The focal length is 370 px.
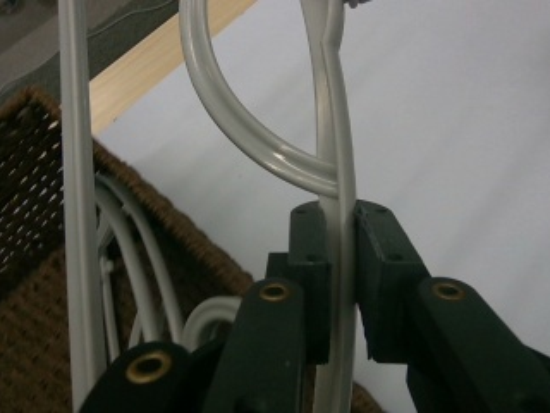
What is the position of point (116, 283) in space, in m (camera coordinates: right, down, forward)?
(-0.141, 0.068, 0.346)

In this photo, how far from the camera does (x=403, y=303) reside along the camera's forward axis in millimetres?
73

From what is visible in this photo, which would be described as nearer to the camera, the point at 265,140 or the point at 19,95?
the point at 265,140

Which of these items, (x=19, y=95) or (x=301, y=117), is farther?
(x=301, y=117)

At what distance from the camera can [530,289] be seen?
10.96 inches

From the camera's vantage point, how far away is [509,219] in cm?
30.2

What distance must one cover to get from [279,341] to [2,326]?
39.0 cm

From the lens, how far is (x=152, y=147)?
0.402m

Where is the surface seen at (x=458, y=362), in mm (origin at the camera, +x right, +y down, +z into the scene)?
(27, 23, 52)

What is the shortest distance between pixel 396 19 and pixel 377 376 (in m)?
0.373

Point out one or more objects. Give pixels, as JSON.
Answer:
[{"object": "hanger", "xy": [339, 214]}]

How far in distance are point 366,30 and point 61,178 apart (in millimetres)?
349

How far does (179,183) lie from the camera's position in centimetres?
37.8

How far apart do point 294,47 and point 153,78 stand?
17.3 cm

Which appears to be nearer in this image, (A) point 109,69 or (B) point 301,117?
(B) point 301,117

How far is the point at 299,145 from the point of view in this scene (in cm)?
37.0

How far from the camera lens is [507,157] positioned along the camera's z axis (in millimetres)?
324

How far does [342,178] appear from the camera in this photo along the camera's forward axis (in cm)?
8.8
